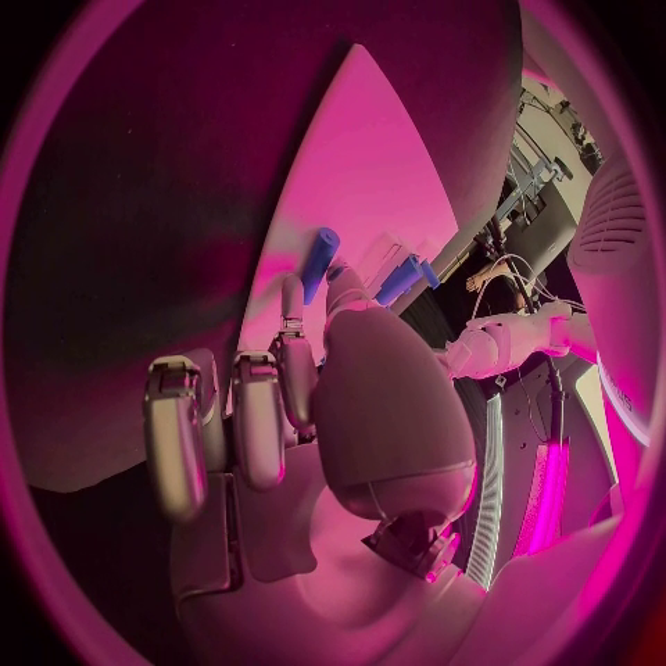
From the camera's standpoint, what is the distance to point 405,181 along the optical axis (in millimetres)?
115

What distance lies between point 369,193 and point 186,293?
122 millimetres

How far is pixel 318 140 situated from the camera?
63 mm

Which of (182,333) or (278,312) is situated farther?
(278,312)

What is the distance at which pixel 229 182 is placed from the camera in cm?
6.1

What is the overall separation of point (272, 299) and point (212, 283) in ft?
0.15

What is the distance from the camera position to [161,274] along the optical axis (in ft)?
0.22

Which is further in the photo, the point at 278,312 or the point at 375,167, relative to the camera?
the point at 278,312

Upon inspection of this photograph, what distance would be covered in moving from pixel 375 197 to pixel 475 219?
17.39 inches

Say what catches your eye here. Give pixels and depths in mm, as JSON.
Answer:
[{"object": "peg", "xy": [319, 257], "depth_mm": 112}]

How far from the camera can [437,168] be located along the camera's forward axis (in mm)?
121

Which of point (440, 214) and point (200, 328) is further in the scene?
point (440, 214)

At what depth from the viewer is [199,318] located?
0.11 m

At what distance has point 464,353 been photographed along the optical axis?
1.075 ft

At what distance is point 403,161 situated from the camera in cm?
9.8

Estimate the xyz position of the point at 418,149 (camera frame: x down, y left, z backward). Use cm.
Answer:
(-9.9, -6.1, -9.4)

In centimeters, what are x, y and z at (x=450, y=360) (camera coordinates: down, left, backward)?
(4.7, -26.2, -34.9)

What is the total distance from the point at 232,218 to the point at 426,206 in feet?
0.59
